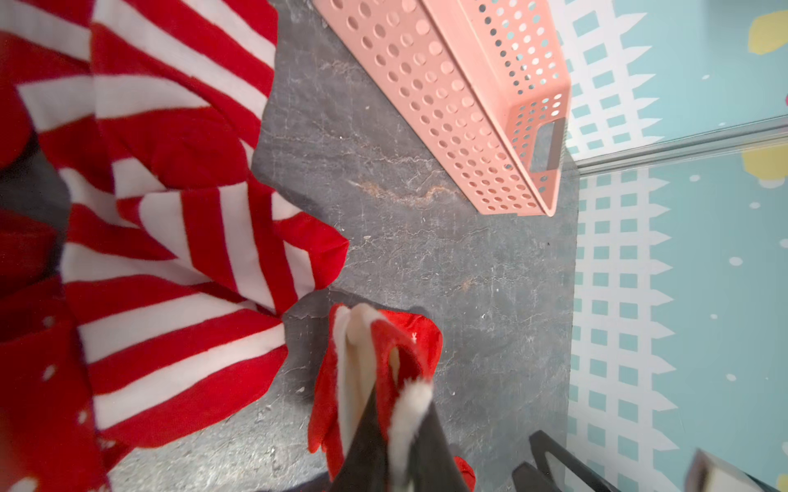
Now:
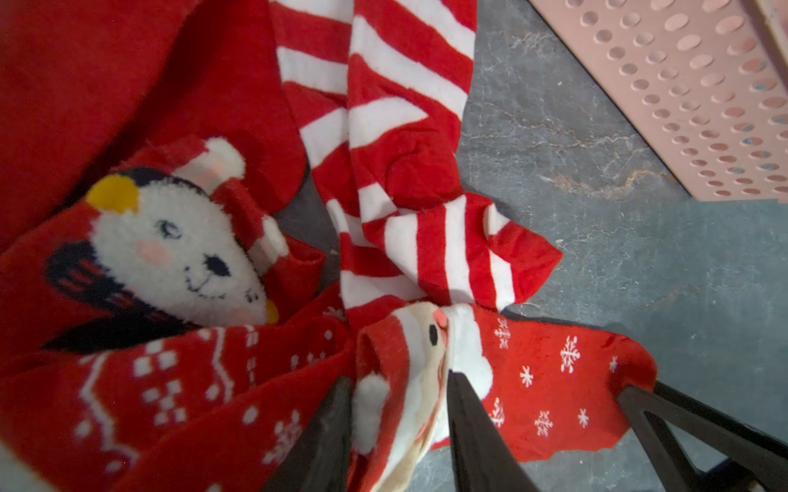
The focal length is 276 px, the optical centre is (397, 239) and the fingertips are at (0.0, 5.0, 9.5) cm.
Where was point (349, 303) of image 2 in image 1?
[71, 276]
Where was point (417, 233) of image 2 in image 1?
[183, 213]
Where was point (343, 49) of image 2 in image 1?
[87, 14]
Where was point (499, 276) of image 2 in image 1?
[295, 263]
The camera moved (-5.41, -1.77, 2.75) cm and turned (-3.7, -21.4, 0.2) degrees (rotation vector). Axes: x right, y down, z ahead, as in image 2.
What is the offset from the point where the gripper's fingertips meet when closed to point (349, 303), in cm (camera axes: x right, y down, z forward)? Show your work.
Same point in image 1: (71, 276)
Lens distortion: small
Corrected for the turn = (71, 276) rotated by (3.7, 21.4, -0.2) degrees = (249, 251)
Parallax in x = 249 - 349 = -100 px
Pixels from centre = 249 - 397 = -148 px
Depth = (focal length * move right - pixels from centre * move ahead) / parallax = (276 * (-5.41) - (-148) * 2.75) / (-100) = (-1493.16 - (-407)) / (-100) = -1086.16 / (-100) = 10.9 cm
Right of the camera = (x - centre x) * depth / focal length = (349 - 397) * 10.9 / 276 = -1.9 cm
Down from the camera = (y - centre y) * depth / focal length = (303 - 239) * 10.9 / 276 = 2.5 cm
Offset = (right, down, depth) - fingertips = (-1.9, 2.5, 10.9) - (0.0, 5.0, 9.5) = (-1.9, -2.5, 1.4) cm
If I closed now, would that point be between the fingertips? no
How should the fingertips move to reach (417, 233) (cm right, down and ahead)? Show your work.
Same point in image 1: (183, 213)
Lens distortion: small
Corrected for the turn = (183, 213) rotated by (3.7, 21.4, -0.2) degrees = (315, 201)
Parallax in x = 315 - 417 = -102 px
Pixels from centre = 315 - 397 = -82 px
Depth = (focal length * move right - pixels from centre * move ahead) / parallax = (276 * (-5.41) - (-82) * 2.75) / (-102) = (-1493.16 - (-225.5)) / (-102) = -1267.66 / (-102) = 12.4 cm
Right of the camera = (x - centre x) * depth / focal length = (417 - 397) * 12.4 / 276 = 0.9 cm
Down from the camera = (y - centre y) * depth / focal length = (233 - 239) * 12.4 / 276 = -0.3 cm
Offset = (right, down, depth) - fingertips = (0.9, -0.3, 12.4) - (0.0, 5.0, 9.5) = (0.9, -5.3, 2.9) cm
If I closed now, would that point be between the fingertips? no
